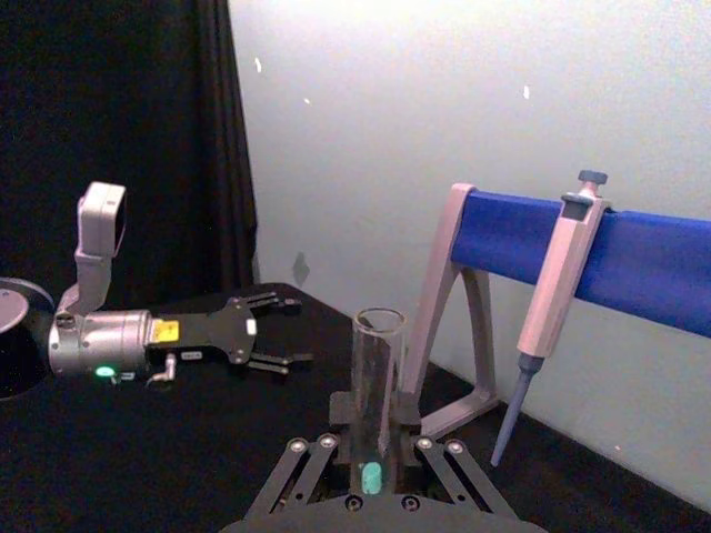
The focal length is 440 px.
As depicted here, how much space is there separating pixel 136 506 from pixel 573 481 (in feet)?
1.320

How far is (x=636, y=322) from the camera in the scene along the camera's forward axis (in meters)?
0.409

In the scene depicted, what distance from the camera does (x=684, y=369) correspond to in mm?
383

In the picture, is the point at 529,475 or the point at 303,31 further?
the point at 303,31

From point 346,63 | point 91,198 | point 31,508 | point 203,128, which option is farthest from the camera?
point 203,128

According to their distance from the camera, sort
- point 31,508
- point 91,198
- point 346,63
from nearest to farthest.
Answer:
point 91,198 < point 31,508 < point 346,63

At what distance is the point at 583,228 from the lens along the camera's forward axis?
296 mm

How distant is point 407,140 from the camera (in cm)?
60.3

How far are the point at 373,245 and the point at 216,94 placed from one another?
0.531 metres

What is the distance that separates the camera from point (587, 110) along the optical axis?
1.344 feet

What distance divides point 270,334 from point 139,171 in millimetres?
493

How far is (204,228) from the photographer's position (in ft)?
3.423

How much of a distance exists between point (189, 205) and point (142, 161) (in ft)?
0.448

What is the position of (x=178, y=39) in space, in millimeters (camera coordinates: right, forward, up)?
(-369, 918, 482)

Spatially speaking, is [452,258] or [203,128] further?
[203,128]

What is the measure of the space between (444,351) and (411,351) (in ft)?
0.661

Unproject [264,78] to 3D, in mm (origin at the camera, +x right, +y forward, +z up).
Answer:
(-177, 878, 380)

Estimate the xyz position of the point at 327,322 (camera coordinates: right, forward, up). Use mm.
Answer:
(-45, 765, -97)

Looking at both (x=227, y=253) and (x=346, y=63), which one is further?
(x=227, y=253)

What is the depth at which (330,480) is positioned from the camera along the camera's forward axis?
0.435 feet

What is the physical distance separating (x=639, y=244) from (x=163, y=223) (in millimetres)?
928

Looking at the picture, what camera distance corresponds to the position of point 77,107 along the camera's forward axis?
32.77 inches

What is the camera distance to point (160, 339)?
39.6cm
